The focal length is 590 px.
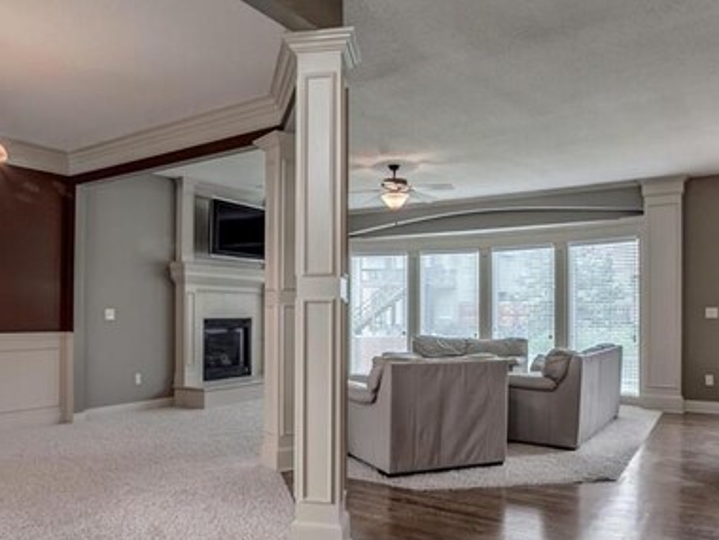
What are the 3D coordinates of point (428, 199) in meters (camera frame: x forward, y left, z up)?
(8.15, -0.88, 0.91)

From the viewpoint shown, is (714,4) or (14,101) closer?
(714,4)

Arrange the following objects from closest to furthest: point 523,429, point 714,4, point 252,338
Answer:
point 714,4 < point 523,429 < point 252,338

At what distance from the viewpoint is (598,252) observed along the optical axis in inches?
315

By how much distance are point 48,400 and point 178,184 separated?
2938mm

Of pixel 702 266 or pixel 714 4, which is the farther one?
pixel 702 266

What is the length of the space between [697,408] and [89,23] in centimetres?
722

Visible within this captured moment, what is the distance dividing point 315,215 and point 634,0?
2004 millimetres

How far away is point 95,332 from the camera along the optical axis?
6.09 m

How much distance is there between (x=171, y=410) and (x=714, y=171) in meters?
6.58

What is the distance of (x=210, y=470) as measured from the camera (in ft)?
13.1

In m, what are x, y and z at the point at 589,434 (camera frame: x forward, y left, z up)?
(5.43, -2.00, -1.47)

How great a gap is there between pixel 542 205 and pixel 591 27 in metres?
4.63

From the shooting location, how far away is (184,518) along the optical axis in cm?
301

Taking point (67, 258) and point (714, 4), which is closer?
point (714, 4)

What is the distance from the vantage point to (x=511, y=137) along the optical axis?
565 centimetres

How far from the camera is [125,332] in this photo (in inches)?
253

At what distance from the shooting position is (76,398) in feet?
18.9

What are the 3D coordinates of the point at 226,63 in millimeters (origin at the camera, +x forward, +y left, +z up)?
(3827, 872, 1316)

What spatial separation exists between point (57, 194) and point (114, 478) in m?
3.38

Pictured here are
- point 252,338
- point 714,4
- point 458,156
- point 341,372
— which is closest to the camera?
point 341,372

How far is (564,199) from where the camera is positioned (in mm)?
7929

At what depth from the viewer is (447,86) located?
438 cm
